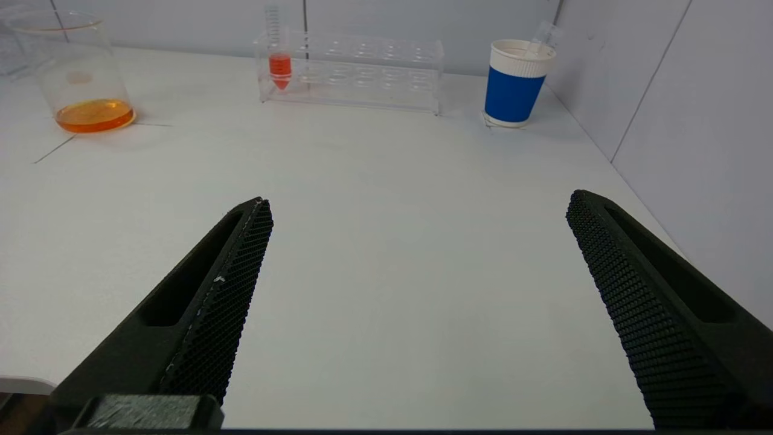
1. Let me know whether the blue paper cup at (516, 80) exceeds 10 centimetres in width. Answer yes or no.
No
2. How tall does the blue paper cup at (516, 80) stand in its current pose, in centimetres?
9.0
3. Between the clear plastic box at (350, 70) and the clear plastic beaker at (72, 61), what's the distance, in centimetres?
34.7
